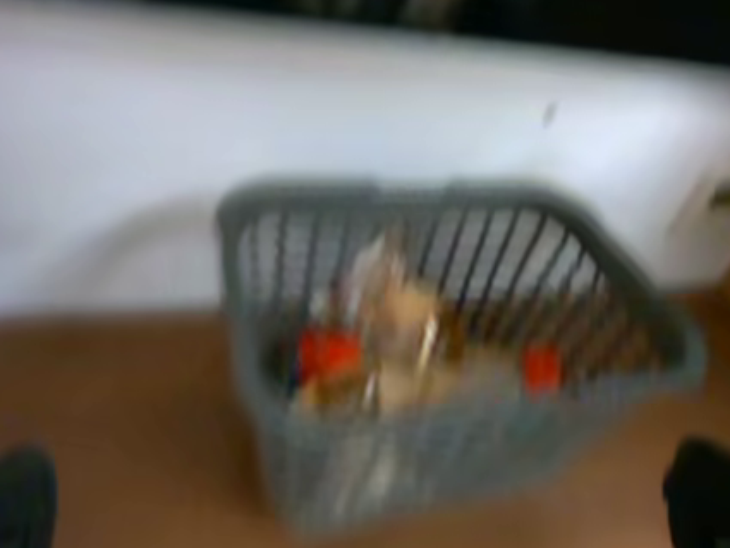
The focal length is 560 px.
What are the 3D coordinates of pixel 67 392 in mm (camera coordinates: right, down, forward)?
(-352, 141, 671)

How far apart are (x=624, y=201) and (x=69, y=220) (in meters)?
0.787

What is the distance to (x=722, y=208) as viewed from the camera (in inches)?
36.85

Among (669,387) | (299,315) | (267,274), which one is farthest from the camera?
(299,315)

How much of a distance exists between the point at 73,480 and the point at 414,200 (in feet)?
1.554

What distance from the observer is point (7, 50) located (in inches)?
21.02

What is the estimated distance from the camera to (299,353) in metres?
0.659

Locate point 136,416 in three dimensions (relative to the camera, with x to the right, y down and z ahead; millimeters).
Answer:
(-268, 168, 664)

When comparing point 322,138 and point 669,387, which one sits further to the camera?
point 322,138

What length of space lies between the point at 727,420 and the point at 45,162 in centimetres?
99.2

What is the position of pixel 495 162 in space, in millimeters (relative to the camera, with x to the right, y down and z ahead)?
(179, -152, 756)

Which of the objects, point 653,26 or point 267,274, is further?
point 653,26

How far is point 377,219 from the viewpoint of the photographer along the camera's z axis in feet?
2.051

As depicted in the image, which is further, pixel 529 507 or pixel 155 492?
pixel 529 507

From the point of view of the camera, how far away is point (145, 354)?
73.0 cm

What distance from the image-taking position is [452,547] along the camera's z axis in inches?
24.15

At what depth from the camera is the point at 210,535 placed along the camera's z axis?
580mm

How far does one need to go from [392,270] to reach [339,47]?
249 mm

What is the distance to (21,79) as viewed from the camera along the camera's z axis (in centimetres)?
55.2

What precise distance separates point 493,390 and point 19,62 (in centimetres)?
58.3

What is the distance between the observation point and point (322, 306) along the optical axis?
0.691 m

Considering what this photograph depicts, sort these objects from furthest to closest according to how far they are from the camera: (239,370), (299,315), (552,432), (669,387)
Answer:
1. (299,315)
2. (552,432)
3. (669,387)
4. (239,370)

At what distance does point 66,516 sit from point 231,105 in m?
0.458
